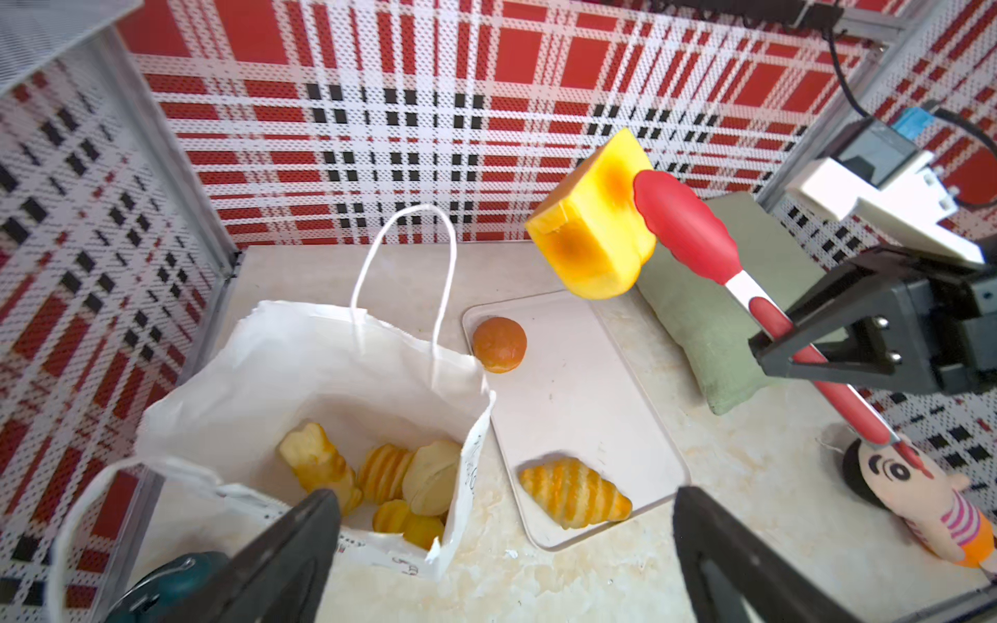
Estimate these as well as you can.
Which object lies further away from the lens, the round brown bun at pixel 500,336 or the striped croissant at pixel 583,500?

The round brown bun.

